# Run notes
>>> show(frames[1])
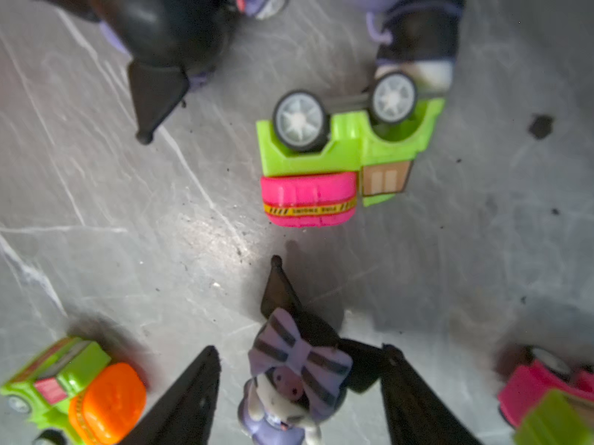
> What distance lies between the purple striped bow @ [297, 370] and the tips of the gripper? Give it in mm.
11 millimetres
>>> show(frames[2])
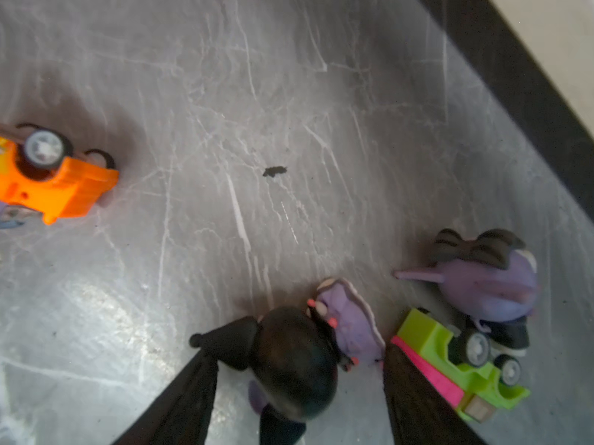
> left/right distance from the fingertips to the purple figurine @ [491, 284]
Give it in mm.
Right 74 millimetres
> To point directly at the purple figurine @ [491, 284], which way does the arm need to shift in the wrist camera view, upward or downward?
Up
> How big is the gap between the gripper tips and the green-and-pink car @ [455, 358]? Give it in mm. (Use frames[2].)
63 millimetres
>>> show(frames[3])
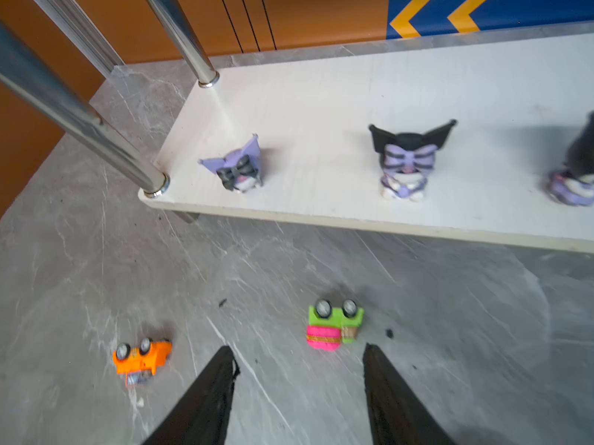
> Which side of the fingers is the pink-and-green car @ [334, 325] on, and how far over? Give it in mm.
Right 32 millimetres
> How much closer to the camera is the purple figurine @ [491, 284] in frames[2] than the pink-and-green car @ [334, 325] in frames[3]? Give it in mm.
115 millimetres
